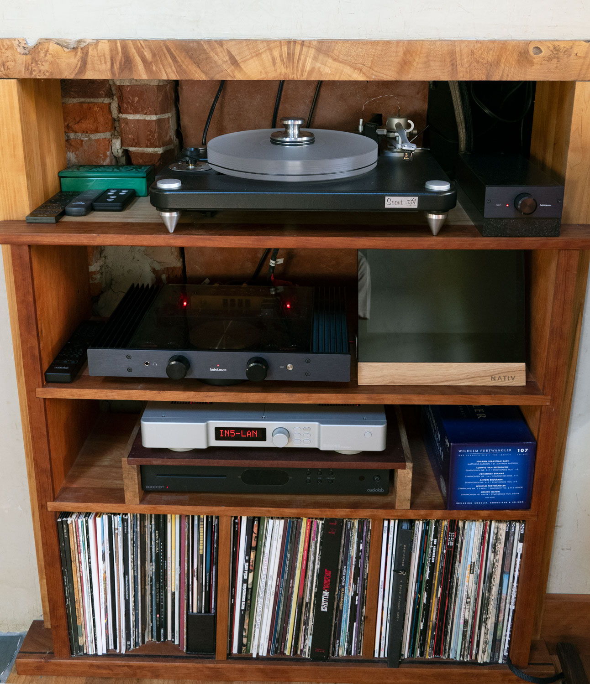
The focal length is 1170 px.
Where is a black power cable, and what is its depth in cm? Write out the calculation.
Location: (212, 111)
Opposite edges: (202, 146), (222, 80)
Apparent span = √((222 - 202)² + (146 - 80)²) = 69 px
Physical span ≈ 12.7 cm
Depth = focal length × physical span / apparent span = 1170 × 12.7 / 69 = 215.3 cm
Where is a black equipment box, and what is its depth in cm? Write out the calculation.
Location: (265, 479)
Opposite edges: (142, 477), (388, 481)
Apparent span = √((388 - 142)² + (481 - 477)²) = 246 px
Physical span ≈ 45.1 cm
Depth = focal length × physical span / apparent span = 1170 × 45.1 / 246 = 214.5 cm
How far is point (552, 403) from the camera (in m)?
2.03
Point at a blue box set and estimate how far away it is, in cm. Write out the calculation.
Location: (481, 456)
Opposite edges: (424, 407), (529, 500)
Apparent span = √((529 - 424)² + (500 - 407)²) = 140 px
Physical span ≈ 25.3 cm
Depth = focal length × physical span / apparent span = 1170 × 25.3 / 140 = 211.4 cm
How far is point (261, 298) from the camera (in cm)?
219.5
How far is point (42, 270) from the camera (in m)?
2.02
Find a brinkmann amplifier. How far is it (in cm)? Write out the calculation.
Location: (225, 334)
Opposite edges: (94, 340), (347, 332)
Apparent span = √((347 - 94)² + (340 - 332)²) = 253 px
Physical span ≈ 44.8 cm
Depth = focal length × physical span / apparent span = 1170 × 44.8 / 253 = 207.2 cm
